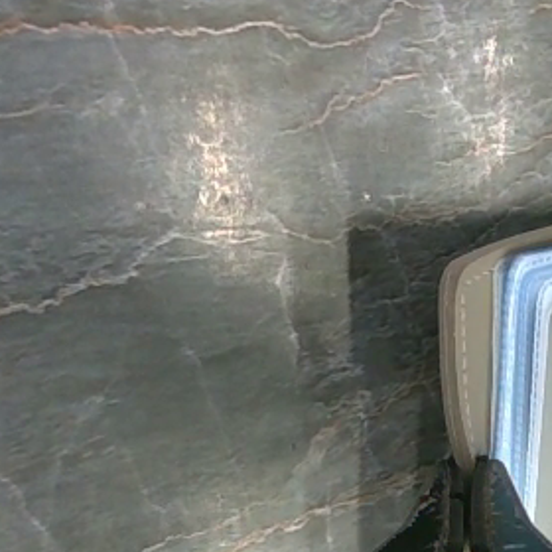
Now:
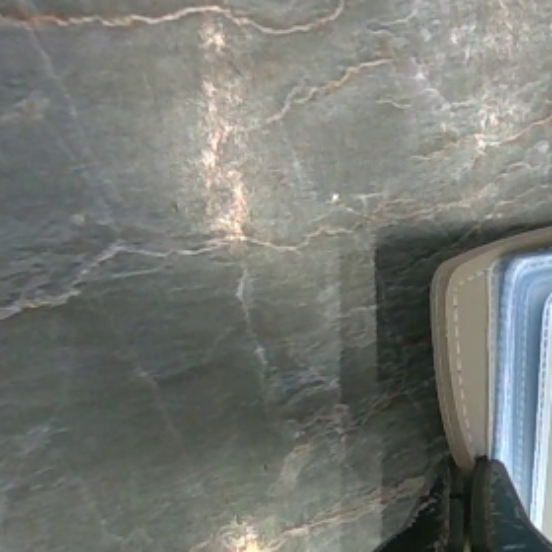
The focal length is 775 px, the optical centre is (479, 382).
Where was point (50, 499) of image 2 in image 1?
[99, 466]
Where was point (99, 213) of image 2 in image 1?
[160, 202]
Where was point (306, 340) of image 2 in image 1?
[336, 328]
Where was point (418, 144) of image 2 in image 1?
[442, 151]
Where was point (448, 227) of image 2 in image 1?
[466, 229]
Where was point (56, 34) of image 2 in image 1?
[133, 41]
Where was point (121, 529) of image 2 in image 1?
[160, 499]
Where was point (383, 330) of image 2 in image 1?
[405, 322]
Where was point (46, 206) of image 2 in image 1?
[114, 193]
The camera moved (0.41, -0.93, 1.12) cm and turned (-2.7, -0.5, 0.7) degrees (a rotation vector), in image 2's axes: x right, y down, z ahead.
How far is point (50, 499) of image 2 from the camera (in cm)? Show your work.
Same point in image 1: (99, 466)
Lens distortion: small
Corrected for the turn = (99, 466) rotated by (2.7, 0.5, -0.7) degrees = (110, 433)
Parallax in y = 433 - 499 = -66 px
Pixels from centre = 433 - 382 = 51 px
Depth = (focal length * move down - pixels from centre * move ahead) / parallax = (775 * (-0.93) - 51 * 1.12) / (-66) = (-720.75 - 57.12) / (-66) = -777.87 / (-66) = 11.8 cm
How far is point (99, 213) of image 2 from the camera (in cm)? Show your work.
Same point in image 1: (160, 202)
Lens distortion: small
Corrected for the turn = (160, 202) rotated by (2.7, 0.5, -0.7) degrees = (162, 168)
Parallax in x = 162 - 99 = 63 px
Pixels from centre = 162 - 479 = -317 px
Depth = (focal length * move right - pixels from centre * move ahead) / parallax = (775 * 0.41 - (-317) * 1.12) / 63 = (317.75 - (-355.04)) / 63 = 672.79 / 63 = 10.7 cm
